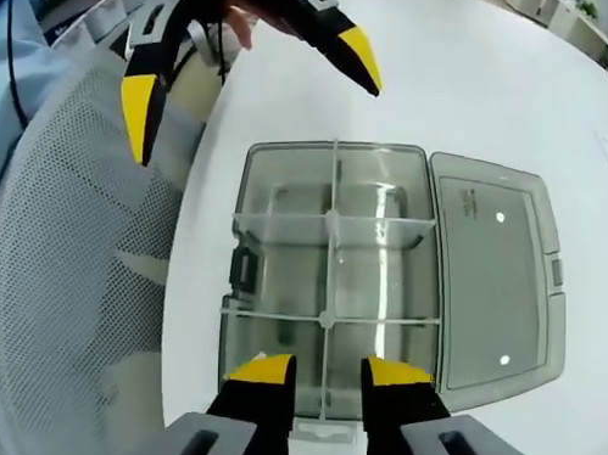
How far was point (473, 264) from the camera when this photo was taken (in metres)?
0.137

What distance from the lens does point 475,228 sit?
0.144m

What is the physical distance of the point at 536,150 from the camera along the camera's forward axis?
0.605 ft

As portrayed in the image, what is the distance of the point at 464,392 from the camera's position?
0.346ft

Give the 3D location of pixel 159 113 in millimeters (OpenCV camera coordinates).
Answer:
(-82, -64, 117)

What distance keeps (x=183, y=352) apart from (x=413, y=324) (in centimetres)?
17.0

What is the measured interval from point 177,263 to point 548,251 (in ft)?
0.972

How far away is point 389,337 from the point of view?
0.152 meters

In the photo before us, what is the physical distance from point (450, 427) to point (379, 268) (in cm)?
12.9

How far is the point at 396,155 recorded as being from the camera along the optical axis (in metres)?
0.152

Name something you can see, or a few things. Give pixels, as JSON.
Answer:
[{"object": "clear divider", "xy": [334, 263]}]

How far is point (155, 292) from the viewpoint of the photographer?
0.232 meters

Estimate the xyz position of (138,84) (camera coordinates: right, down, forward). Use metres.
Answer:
(-0.086, -0.074, 0.096)

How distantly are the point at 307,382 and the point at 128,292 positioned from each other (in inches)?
7.47

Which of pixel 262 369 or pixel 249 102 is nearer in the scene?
pixel 262 369

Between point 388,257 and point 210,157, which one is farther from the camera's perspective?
point 210,157

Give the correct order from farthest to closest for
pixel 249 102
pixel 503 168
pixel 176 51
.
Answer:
pixel 249 102 → pixel 503 168 → pixel 176 51

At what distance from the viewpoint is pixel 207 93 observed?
140.4 cm
